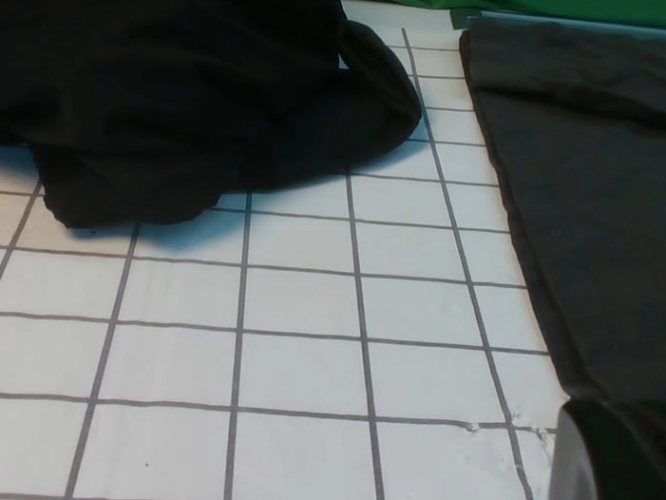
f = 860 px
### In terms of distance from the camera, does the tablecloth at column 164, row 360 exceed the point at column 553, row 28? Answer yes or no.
No.

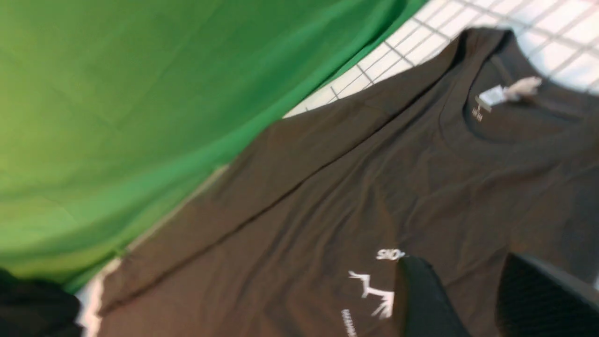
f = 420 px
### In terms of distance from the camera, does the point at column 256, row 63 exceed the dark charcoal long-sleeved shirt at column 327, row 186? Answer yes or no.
Yes.

